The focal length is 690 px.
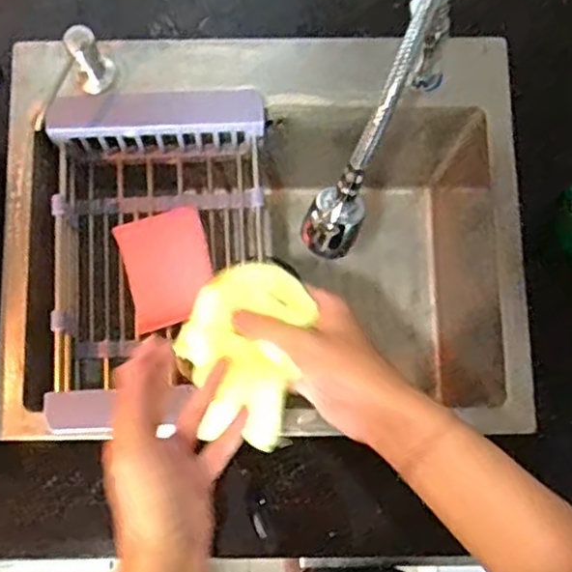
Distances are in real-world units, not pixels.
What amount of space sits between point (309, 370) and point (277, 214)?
1.308 feet

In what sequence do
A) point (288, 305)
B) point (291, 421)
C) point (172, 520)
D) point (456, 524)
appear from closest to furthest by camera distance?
point (172, 520) → point (456, 524) → point (288, 305) → point (291, 421)

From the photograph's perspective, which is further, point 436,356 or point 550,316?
point 436,356

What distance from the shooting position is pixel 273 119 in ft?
2.312

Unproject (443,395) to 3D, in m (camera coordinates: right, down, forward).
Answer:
(0.180, 0.127, 0.801)

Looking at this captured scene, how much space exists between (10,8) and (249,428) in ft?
1.736

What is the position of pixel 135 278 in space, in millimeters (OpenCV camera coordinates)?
(-154, -7, 703)

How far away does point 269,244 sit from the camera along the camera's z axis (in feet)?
2.796

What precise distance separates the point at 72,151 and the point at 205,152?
0.460 ft

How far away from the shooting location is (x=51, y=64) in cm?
68.5

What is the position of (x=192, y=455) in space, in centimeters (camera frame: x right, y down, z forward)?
(-6.6, 11.9, 47.7)

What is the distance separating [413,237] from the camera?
0.848m

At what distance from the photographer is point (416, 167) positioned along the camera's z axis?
81.9cm

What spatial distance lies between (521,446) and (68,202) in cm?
52.6

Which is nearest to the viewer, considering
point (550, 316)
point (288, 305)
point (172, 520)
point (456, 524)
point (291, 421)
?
point (172, 520)

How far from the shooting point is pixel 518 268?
66.5 cm

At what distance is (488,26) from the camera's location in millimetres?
765

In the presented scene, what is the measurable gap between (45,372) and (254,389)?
8.78 inches

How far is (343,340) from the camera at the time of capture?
0.475 m

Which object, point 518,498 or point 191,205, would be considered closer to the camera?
point 518,498

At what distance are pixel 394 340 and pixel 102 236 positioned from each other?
0.354m

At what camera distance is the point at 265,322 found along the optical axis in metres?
0.497

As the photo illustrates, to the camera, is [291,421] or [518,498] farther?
[291,421]
